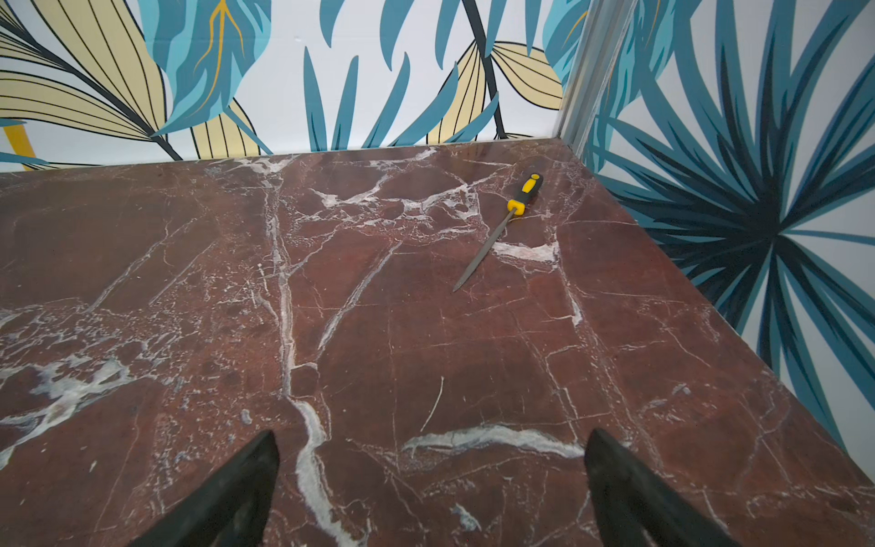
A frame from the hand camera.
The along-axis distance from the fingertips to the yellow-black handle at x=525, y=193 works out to 253 millimeters.
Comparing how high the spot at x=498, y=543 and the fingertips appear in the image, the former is lower.
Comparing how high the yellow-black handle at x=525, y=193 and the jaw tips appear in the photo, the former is higher.
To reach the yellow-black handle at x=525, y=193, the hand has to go right.
